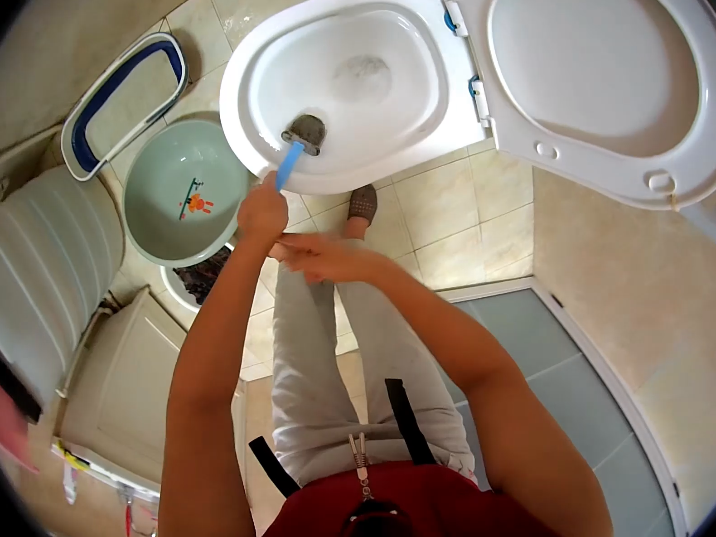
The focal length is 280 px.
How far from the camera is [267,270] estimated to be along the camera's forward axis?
3.403 feet

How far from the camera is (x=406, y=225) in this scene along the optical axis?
102.3 centimetres

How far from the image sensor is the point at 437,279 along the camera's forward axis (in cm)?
118.9

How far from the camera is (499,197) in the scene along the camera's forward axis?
101.0 centimetres

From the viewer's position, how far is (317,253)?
0.36m

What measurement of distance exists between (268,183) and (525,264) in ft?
4.34

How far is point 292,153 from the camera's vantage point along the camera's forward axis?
1.532 ft

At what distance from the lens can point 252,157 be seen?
42.9cm

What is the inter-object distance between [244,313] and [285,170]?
0.876ft

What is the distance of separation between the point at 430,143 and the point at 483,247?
801 millimetres

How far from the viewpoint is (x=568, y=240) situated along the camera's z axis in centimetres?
91.4

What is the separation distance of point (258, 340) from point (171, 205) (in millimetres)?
758

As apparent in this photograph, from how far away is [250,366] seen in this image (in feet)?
4.32

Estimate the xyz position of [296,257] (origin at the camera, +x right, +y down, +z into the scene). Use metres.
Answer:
(-0.084, -0.014, 0.371)

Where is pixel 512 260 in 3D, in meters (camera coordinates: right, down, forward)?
(0.744, -0.031, 1.200)

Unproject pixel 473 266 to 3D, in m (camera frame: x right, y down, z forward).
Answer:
(0.517, -0.007, 1.179)

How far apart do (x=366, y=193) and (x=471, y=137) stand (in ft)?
1.56

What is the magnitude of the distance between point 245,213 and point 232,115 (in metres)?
0.18
